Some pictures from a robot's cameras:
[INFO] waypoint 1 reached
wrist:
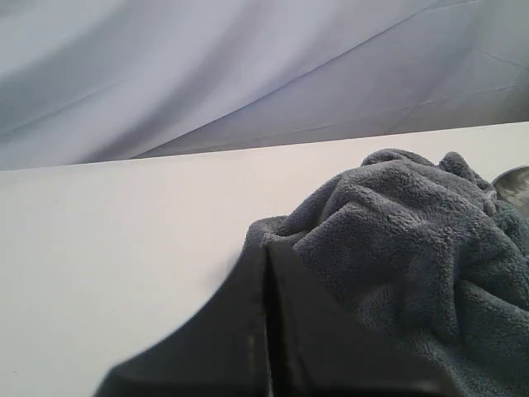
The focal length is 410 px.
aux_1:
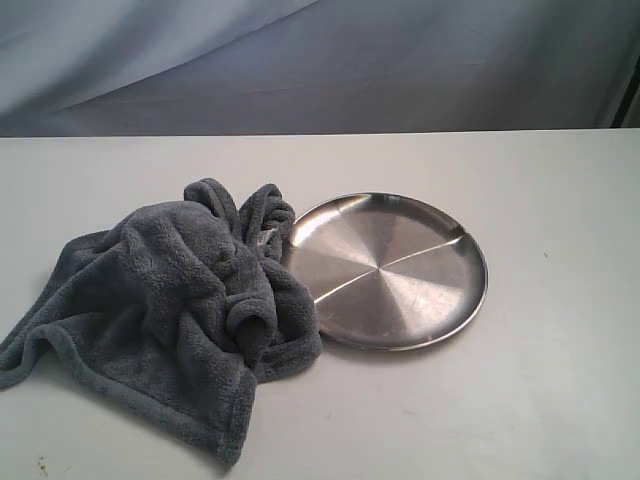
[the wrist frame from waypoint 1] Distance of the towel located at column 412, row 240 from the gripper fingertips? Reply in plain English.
Looks like 22.2 centimetres.
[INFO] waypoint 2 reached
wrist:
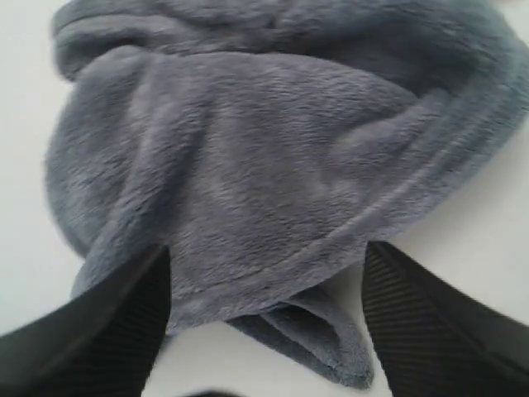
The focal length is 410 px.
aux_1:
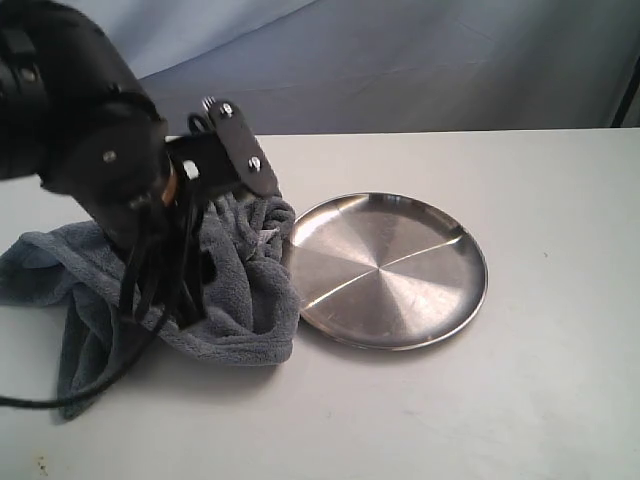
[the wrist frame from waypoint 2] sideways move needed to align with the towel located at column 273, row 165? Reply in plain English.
Best guess: 0.3 centimetres right.
